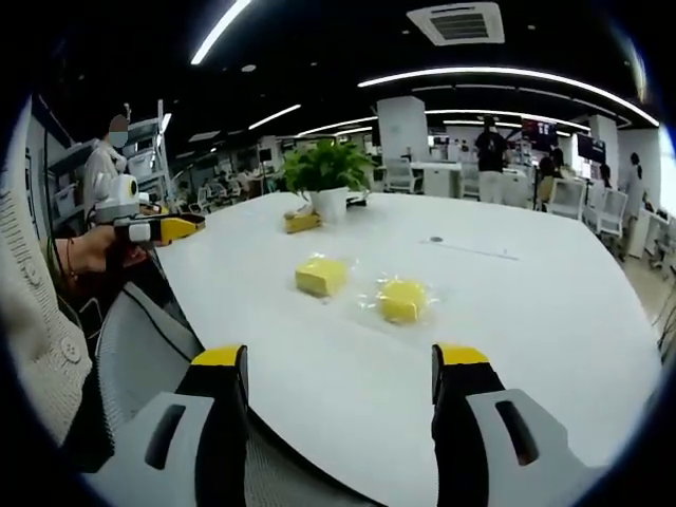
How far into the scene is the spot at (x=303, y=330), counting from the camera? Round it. ~35 cm
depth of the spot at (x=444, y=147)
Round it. ~481 cm
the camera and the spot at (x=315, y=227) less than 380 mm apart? no
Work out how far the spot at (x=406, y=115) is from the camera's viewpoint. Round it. ~490 cm
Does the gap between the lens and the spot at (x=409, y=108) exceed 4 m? yes
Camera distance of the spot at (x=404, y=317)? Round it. ~33 cm
